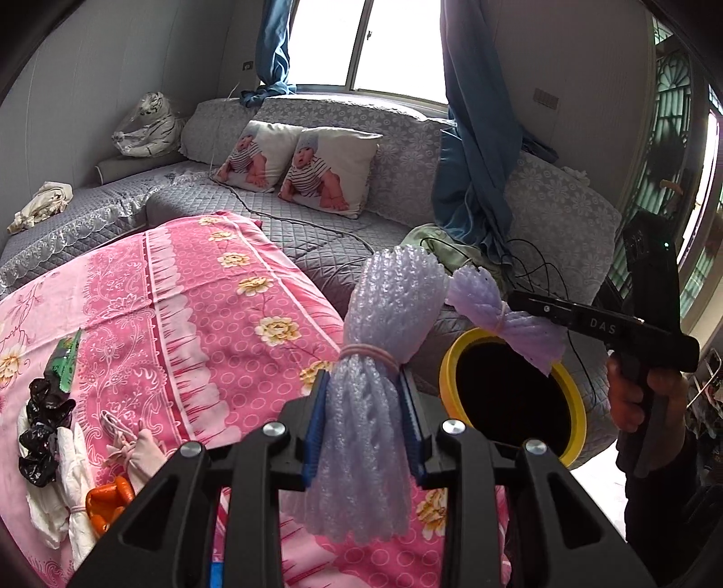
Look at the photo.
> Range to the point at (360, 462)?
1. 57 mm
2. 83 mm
2.
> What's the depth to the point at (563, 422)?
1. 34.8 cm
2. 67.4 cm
1.
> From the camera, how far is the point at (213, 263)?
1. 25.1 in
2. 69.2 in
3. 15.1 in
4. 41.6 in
3.
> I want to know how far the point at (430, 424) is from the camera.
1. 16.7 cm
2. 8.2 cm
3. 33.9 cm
2.
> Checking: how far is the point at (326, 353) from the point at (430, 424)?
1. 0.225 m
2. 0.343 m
1.
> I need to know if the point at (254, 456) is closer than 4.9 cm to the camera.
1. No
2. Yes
1.
